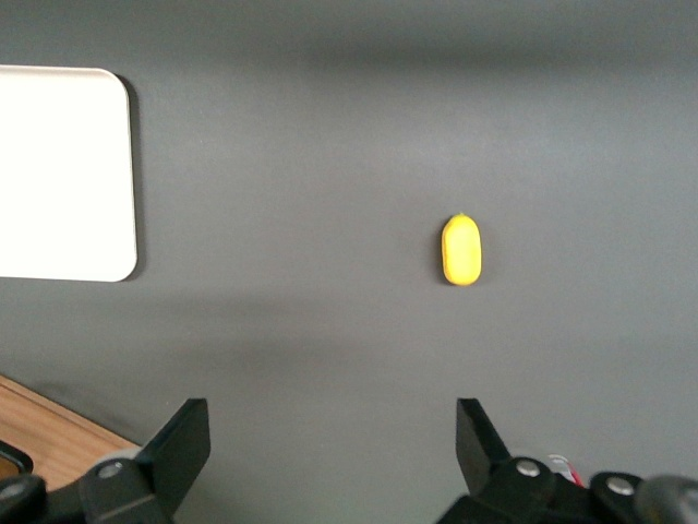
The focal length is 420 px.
What's the camera's distance to the yellow lemon near <460, 250>?
482 mm
What's the camera's distance to the point at <582, 380>?
563 mm
What's the camera's distance to the tray near <67, 174>?
535 mm
What's the camera's distance to the point at <63, 399>?
581 mm
What's the camera's distance to the point at <146, 381>?
574 mm
What's the camera's distance to the point at <314, 275>?
551 mm
Give an estimate of the distance between the tray near <67, 174> and the yellow lemon near <460, 250>.
504 mm
How distant is the point at <136, 313> from the point at <267, 110>?
316 mm
